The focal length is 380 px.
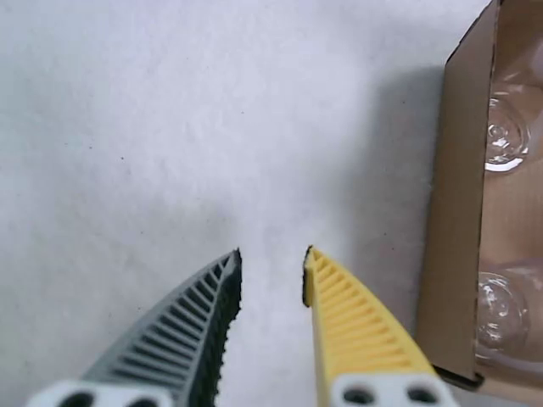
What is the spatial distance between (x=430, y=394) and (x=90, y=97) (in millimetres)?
189

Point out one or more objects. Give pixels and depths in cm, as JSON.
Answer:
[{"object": "box wall", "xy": [458, 211], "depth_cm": 14.5}]

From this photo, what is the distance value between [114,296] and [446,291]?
0.135 metres

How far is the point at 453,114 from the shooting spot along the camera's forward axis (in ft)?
0.554

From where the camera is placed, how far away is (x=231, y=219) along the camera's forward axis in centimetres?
17.5

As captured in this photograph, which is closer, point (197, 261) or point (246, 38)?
point (197, 261)

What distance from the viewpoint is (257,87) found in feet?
0.629

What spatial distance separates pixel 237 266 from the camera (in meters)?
0.124

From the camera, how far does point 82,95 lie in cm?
19.1

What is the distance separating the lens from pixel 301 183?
17.9cm

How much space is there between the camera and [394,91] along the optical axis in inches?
7.52

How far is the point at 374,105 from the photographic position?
189 mm

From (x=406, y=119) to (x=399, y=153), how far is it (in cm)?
1.8

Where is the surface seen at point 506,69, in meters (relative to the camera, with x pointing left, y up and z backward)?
(-0.109, 0.062, -0.178)

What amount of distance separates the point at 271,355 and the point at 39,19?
0.207 metres

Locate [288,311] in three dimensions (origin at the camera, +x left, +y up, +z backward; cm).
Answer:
(-0.7, -4.6, -16.5)

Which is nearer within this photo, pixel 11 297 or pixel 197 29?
pixel 11 297
